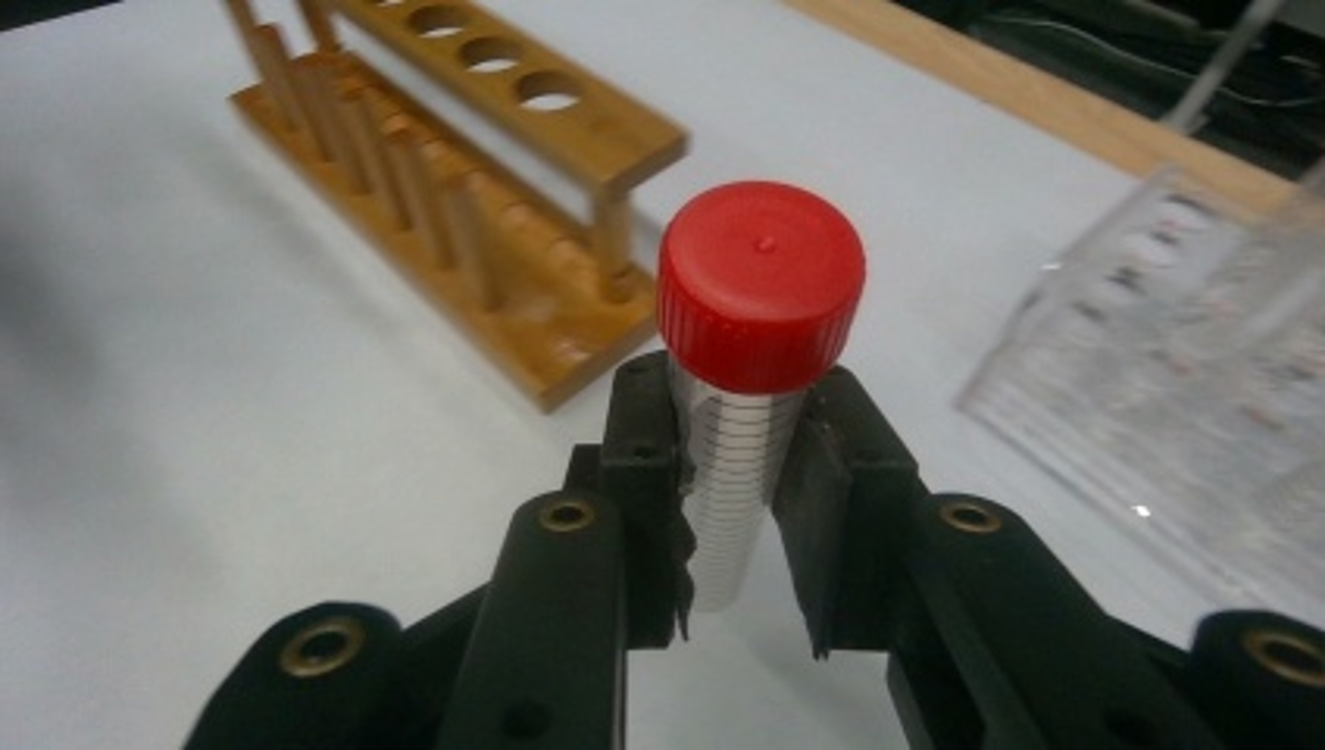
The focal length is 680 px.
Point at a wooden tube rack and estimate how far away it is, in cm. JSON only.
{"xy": [532, 273], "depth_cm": 26.4}
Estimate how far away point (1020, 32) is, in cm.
165.5
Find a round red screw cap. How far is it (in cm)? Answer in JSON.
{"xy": [760, 257], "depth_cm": 6.5}
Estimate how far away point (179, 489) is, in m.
0.22
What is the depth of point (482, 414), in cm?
24.4
